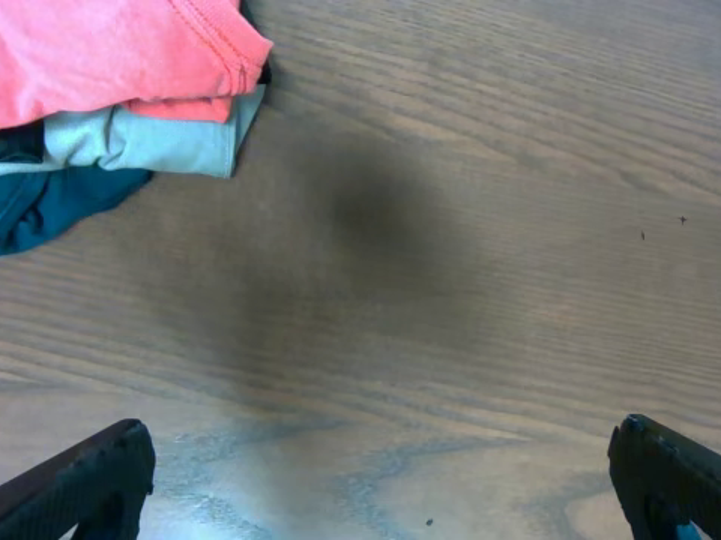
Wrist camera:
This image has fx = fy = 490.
how much further forward from the fingertips to the garment at column 114, row 140
A) 346 millimeters
B) 658 millimeters
C) 182 millimeters
D) 1254 millimeters
Answer:
C
how much to nudge the hand left or right for the cloth at column 8, row 60
A) right by 160 millimeters
B) left by 160 millimeters
Answer:
B
Tell me how much farther the gripper must advance to line up with the cloth at column 8, row 60.
A) 153 millimeters
B) 103 millimeters
Answer:
A
What would it take, sideways and vertically, for the arm to point at the garment at column 114, row 140?
A) left by 138 millimeters and up by 23 millimeters
B) right by 138 millimeters and up by 23 millimeters
C) right by 138 millimeters and down by 23 millimeters
D) left by 138 millimeters and down by 23 millimeters
Answer:
A
Per the end effector's camera, does it need to go up or down to point at the cloth at column 8, row 60?
A) down
B) up
Answer:
B
